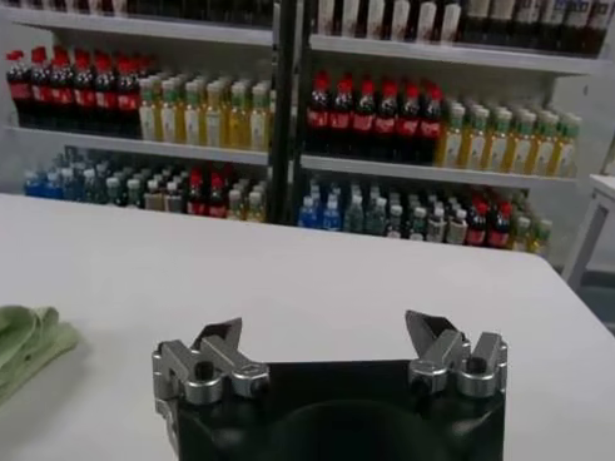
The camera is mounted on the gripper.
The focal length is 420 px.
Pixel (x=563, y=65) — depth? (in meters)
about 1.198 m

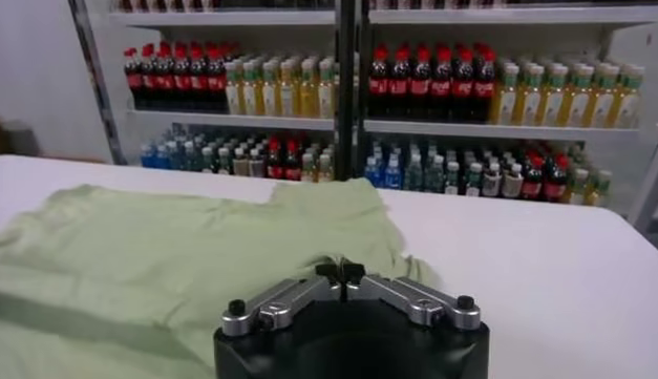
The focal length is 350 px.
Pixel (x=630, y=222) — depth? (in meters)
about 1.057 m

